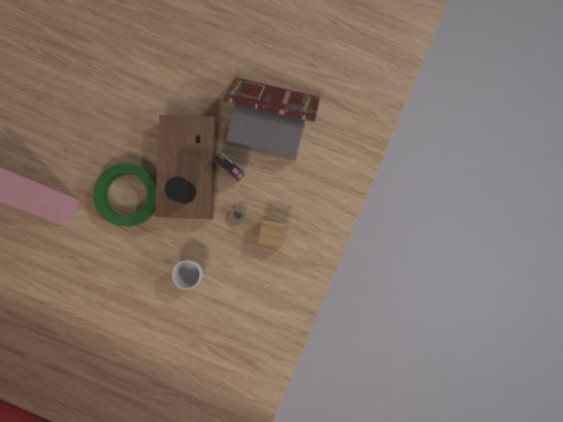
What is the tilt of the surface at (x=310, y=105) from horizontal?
50 deg

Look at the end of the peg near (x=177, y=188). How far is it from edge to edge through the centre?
39 millimetres

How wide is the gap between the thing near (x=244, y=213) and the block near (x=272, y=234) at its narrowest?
31 millimetres

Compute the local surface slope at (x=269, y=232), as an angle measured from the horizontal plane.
0 deg

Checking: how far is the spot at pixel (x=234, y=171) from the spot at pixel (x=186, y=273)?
207 millimetres

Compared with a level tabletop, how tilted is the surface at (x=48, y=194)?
32 deg

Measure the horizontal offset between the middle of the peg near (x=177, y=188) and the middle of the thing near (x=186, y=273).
140 millimetres

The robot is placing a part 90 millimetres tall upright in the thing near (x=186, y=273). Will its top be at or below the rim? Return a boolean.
False

